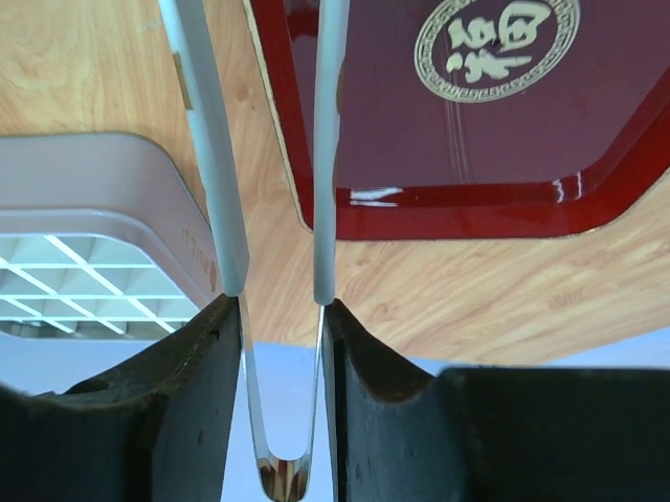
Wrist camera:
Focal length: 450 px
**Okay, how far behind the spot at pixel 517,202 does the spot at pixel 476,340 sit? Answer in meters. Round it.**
0.27

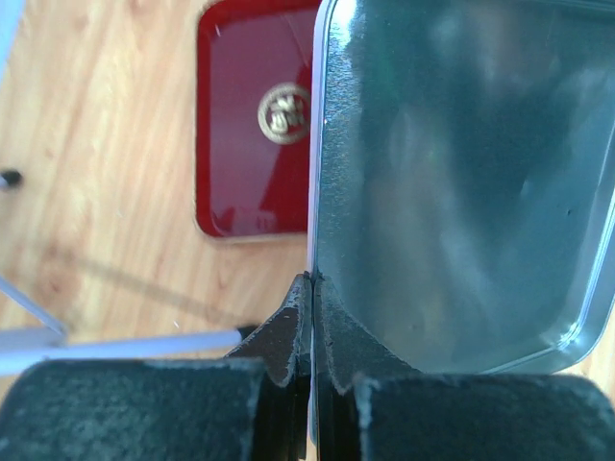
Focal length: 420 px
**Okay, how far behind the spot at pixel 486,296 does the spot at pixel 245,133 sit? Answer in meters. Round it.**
0.20

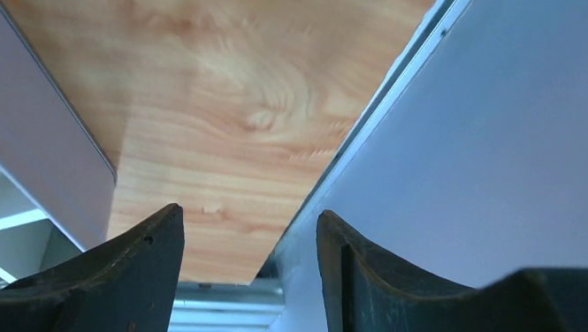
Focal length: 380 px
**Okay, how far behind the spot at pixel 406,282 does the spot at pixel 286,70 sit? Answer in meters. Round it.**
0.11

